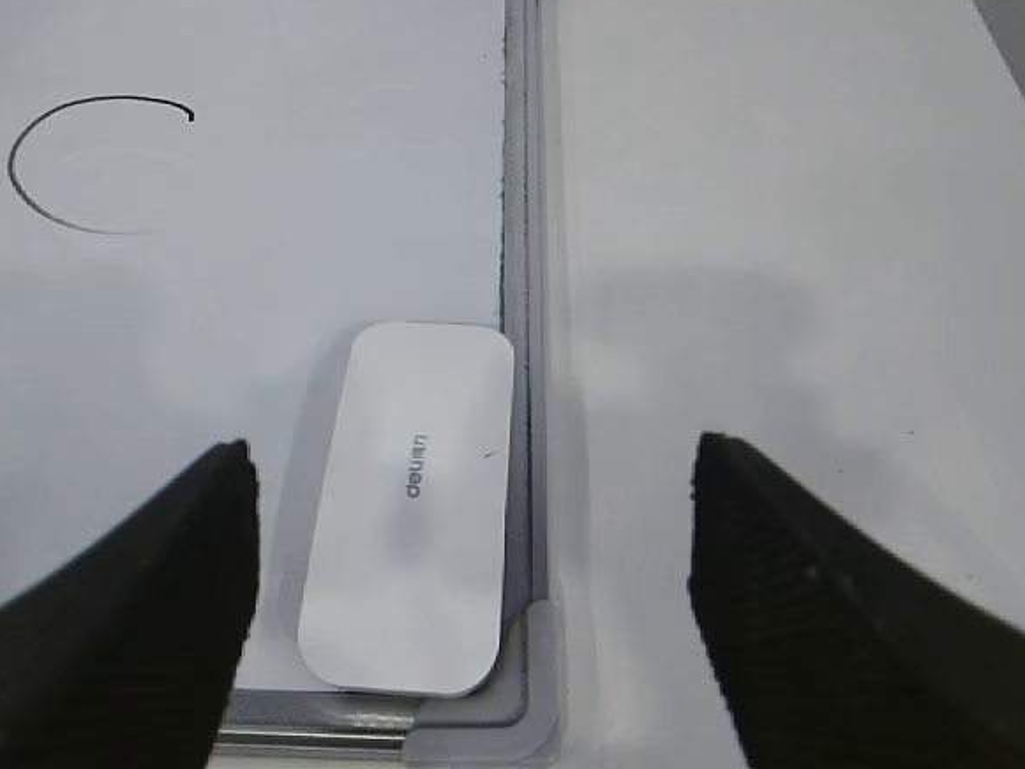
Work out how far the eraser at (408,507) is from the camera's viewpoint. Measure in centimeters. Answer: Somewhere near 27.8 centimeters.
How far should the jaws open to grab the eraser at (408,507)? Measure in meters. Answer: I'd estimate 0.060 meters.
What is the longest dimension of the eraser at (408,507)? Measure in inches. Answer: Around 5.2 inches long.
